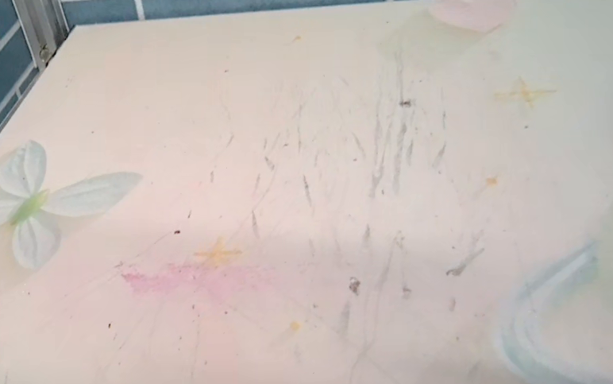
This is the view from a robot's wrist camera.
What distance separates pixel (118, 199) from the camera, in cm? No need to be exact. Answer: 30 centimeters.
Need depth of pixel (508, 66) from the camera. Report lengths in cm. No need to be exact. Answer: 38 centimeters.
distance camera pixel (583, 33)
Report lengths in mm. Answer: 398 millimeters.
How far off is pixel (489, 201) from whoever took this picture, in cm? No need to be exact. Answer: 30 centimeters.
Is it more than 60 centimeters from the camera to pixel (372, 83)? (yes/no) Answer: No.
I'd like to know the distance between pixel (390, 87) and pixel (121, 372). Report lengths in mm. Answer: 235 millimeters.
